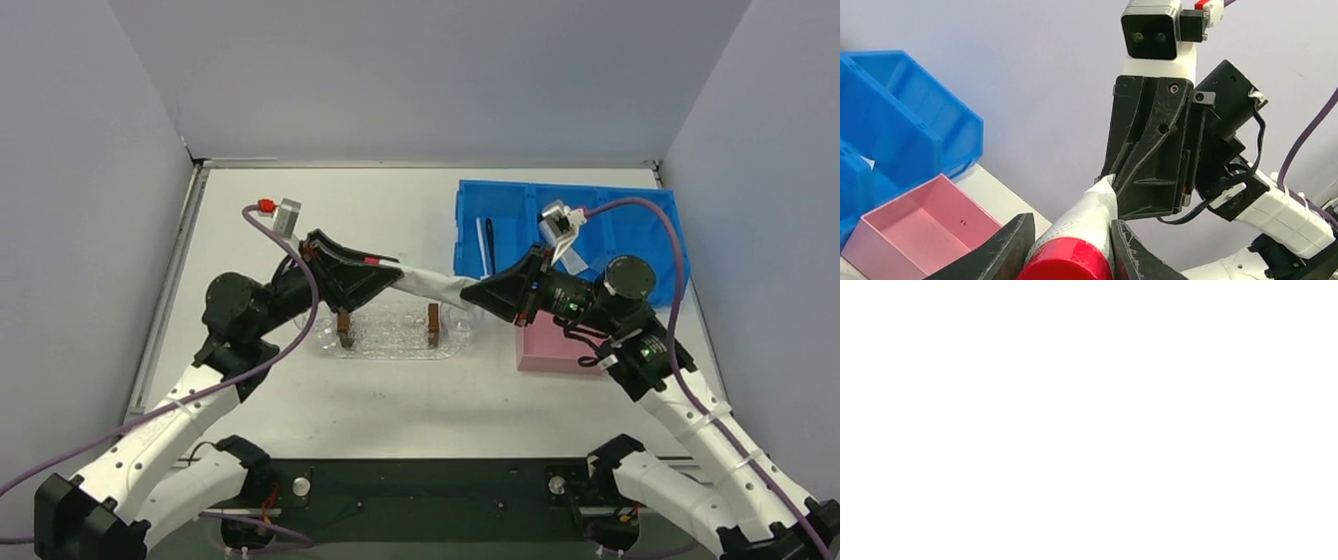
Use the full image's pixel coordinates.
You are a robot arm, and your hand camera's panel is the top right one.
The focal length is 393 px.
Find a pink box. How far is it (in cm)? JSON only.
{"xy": [918, 230], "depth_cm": 58.9}
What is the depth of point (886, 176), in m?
0.625
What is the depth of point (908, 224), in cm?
58.5
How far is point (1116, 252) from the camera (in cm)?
12.1
